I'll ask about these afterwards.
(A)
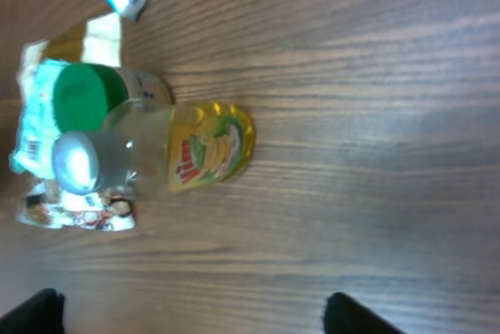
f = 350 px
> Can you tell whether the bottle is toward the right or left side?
Left.
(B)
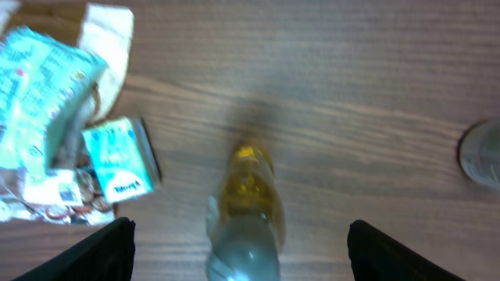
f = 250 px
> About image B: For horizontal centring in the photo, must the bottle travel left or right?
Left.
